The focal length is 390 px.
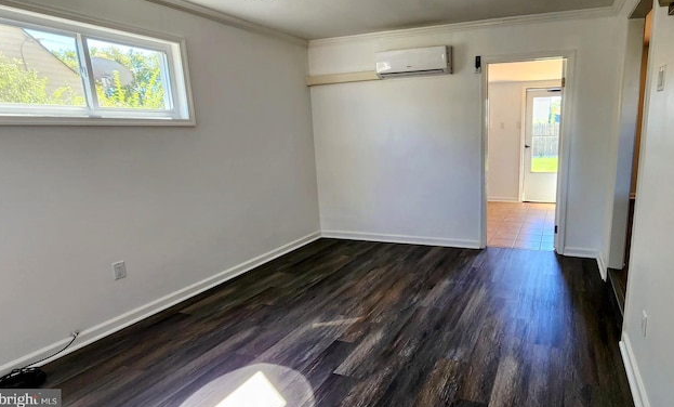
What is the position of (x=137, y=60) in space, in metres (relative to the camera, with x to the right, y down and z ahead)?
(-1.46, -1.05, 2.84)

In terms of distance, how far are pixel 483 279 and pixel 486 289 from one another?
22 centimetres

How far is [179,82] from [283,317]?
6.55ft

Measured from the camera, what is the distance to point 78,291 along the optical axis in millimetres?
2480

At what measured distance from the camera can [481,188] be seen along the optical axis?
4.06 metres

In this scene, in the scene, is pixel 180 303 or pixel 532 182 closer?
pixel 180 303

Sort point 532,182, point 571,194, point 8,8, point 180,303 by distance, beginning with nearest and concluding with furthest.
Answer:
point 8,8 → point 180,303 → point 571,194 → point 532,182

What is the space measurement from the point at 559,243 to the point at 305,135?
2957 mm

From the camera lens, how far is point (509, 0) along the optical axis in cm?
312

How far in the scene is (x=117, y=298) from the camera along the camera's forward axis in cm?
270

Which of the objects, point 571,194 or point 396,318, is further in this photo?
point 571,194

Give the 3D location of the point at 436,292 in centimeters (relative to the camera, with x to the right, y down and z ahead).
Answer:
(80, 72, 309)

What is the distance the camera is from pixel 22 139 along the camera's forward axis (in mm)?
2174

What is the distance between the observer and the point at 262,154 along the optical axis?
12.8ft

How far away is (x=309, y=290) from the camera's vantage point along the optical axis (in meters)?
3.27

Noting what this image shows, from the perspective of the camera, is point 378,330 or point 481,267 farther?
point 481,267

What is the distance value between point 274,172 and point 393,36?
1.92m

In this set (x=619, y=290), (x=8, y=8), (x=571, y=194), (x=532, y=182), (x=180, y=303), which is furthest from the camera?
(x=532, y=182)

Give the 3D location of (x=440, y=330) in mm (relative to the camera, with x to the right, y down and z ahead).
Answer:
(677, 828, 2507)

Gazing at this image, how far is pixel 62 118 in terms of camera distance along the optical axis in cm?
232

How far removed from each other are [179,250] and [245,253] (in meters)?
0.76

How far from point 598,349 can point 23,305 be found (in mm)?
3312

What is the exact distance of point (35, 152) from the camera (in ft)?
7.32
